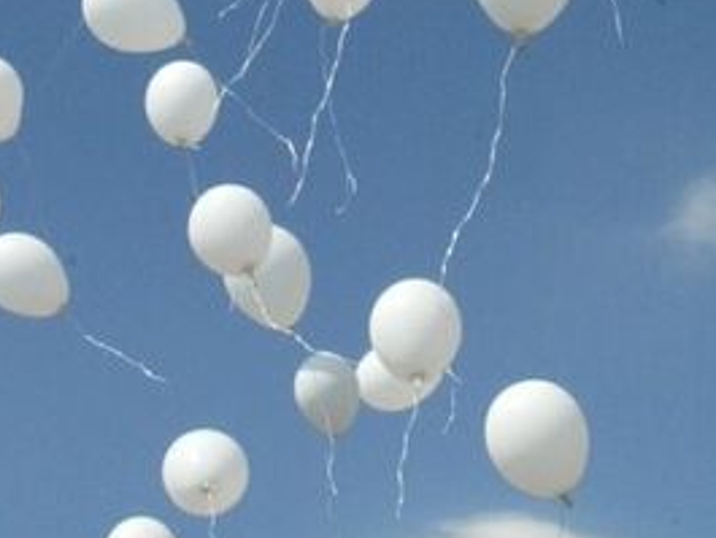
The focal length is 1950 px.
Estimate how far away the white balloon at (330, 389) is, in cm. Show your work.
Edge pixels: (326, 351), (327, 436)
Real span ≈ 35.4 cm
Span in pixels = √((327 − 326)² + (436 − 351)²) = 85 px
Distance from the camera = focal length × real span ÷ span in pixels = 1950 × 35.4 ÷ 85 = 812.1 cm
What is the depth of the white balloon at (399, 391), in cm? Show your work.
Edge pixels: (358, 362), (432, 394)
Real span ≈ 33.6 cm
Span in pixels = √((432 − 358)² + (394 − 362)²) = 81 px
Distance from the camera = focal length × real span ÷ span in pixels = 1950 × 33.6 ÷ 81 = 808.9 cm
